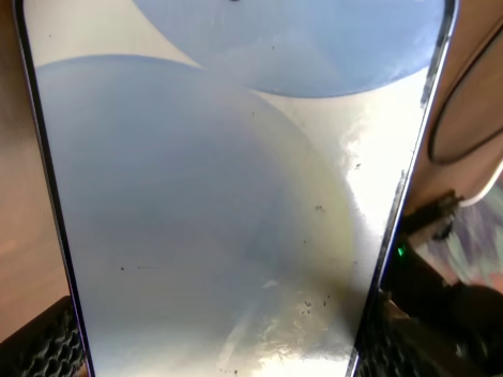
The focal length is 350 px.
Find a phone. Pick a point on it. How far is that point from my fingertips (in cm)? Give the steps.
Where the fingertips would meet: pixel (205, 316), depth ~ 9.5 cm
Phone: pixel (230, 111), depth ~ 6.7 cm
Ahead = object depth - fingertip depth = 6.7 - 9.5 = -2.8 cm
Right of the fingertips ~ 0.5 cm
Down from the fingertips ~ -4.9 cm
Total distance = sqrt(ahead**2 + right**2 + down**2) = sqrt((-2.8)**2 + 0.5**2 + (-4.9)**2) = 5.7 cm
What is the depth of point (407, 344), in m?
0.073
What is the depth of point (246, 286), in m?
0.086
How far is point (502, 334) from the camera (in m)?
0.328
